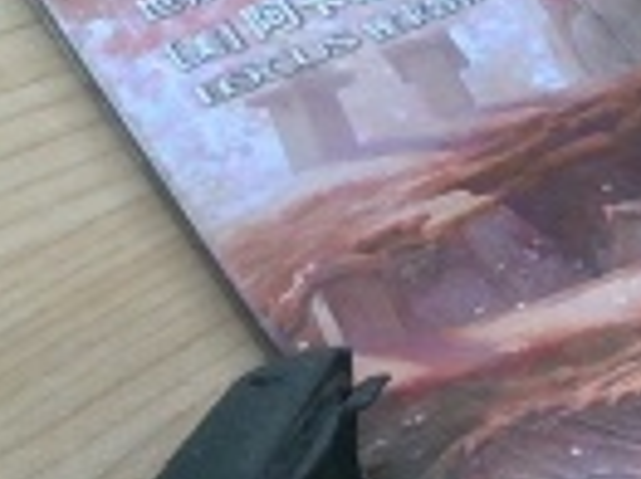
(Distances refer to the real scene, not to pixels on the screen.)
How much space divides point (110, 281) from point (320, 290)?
0.03m

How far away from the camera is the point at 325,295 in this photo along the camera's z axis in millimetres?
120

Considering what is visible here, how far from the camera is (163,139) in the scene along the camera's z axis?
0.14 m

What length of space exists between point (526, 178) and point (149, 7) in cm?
5.5

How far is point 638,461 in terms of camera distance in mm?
105

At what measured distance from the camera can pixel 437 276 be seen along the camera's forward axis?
0.12 m

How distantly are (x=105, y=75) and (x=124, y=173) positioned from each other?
1.2cm

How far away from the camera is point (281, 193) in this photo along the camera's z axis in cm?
12.9

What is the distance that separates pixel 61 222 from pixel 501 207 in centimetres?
5.3

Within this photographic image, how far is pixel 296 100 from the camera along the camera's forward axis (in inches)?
5.41

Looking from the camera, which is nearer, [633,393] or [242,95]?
[633,393]

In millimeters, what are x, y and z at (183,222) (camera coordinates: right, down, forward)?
(-16, -2, 136)

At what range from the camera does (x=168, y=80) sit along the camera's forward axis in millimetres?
141

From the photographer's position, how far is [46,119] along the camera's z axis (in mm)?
147

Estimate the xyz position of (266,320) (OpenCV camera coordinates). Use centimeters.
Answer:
(-0.5, 0.9, 11.9)

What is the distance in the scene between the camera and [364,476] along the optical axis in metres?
0.11

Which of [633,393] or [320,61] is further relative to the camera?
[320,61]

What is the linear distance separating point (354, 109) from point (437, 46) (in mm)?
15

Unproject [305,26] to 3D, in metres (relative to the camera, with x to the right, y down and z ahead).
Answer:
(-0.001, -0.027, 0.145)
